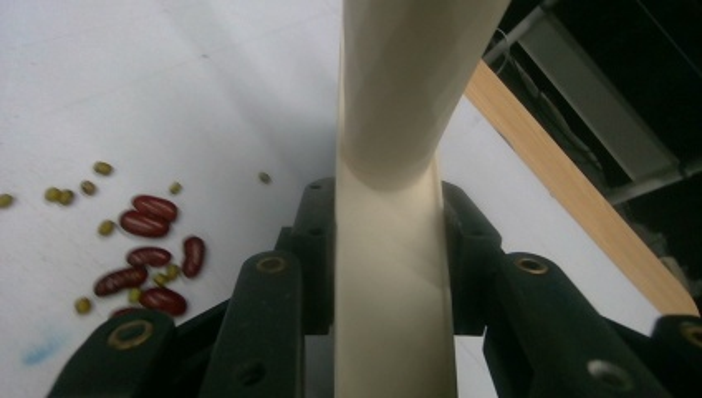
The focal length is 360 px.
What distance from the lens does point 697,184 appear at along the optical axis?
1.252 metres

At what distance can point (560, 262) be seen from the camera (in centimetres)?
24.3

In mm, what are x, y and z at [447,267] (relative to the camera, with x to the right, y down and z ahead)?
(23, 16, 85)

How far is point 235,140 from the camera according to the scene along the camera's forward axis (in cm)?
16.9

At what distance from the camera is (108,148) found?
14.1 cm

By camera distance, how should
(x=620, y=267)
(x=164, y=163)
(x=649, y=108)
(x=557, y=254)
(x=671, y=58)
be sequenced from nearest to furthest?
1. (x=164, y=163)
2. (x=557, y=254)
3. (x=620, y=267)
4. (x=671, y=58)
5. (x=649, y=108)

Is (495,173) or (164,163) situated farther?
(495,173)

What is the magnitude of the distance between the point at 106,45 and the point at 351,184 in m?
0.140

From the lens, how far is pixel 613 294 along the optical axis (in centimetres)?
25.6

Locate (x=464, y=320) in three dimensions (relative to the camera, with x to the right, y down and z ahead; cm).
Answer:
(2.6, 2.8, 8.2)

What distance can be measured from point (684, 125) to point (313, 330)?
64.27 inches

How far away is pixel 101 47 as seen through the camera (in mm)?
157

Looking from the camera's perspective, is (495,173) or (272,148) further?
(495,173)

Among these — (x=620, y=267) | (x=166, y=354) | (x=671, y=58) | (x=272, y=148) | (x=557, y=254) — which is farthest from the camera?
(x=671, y=58)

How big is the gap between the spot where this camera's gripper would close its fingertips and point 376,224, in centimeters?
2.2

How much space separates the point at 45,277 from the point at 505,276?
139 mm

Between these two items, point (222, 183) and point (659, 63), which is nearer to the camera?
point (222, 183)

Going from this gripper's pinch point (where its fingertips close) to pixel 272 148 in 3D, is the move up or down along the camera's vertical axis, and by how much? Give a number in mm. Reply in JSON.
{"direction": "up", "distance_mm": 31}

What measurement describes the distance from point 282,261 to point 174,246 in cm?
8.3

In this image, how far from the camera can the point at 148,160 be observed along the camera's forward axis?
0.146m

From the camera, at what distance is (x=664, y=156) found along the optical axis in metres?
1.292

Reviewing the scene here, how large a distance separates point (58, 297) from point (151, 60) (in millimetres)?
108

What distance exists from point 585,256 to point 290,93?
235 mm

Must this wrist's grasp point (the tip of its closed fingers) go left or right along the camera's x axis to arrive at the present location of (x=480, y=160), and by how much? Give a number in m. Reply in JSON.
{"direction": "right", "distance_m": 0.081}

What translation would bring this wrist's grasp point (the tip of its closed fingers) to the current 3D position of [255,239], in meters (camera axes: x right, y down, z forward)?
(-0.049, 0.011, 0.041)

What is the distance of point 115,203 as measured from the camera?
0.135 m

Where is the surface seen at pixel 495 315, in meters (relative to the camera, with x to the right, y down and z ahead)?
(0.030, 0.024, 0.074)
